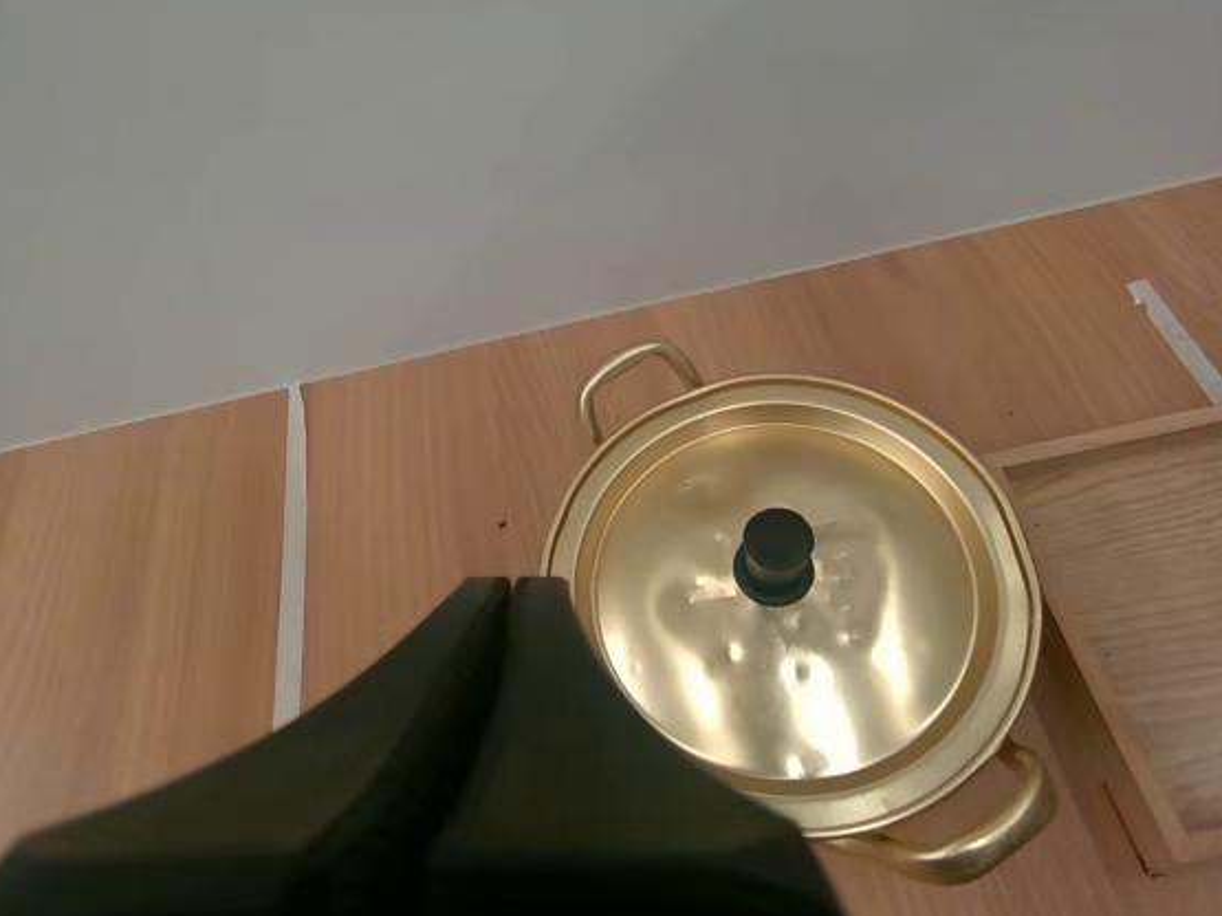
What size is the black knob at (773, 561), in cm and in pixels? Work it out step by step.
Actual span ≈ 3.5 cm
Endpoints: (773, 507), (773, 606)
Apparent span = 606 - 507 = 99 px
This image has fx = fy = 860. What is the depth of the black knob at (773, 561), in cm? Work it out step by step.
Distance = focal length × actual span / apparent span = 860 × 3.5 / 99 = 30.4 cm
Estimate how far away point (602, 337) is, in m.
0.47
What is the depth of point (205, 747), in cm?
37.2
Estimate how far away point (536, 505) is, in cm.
42.0
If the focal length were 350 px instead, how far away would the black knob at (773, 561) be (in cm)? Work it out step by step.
Distance = focal length × actual span / apparent span = 350 × 3.5 / 99 = 12.4 cm
